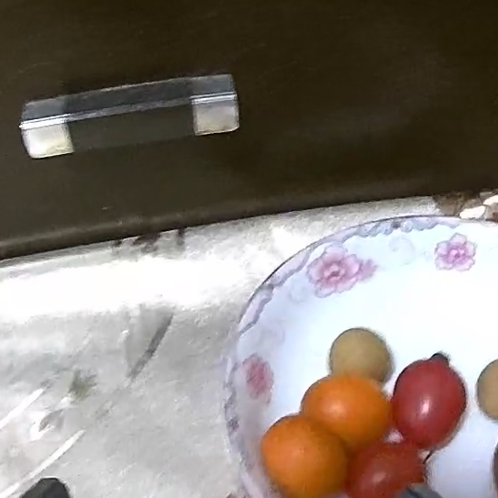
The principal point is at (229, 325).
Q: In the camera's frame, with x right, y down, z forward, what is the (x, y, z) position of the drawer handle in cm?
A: (-4.1, -8.7, 26.3)
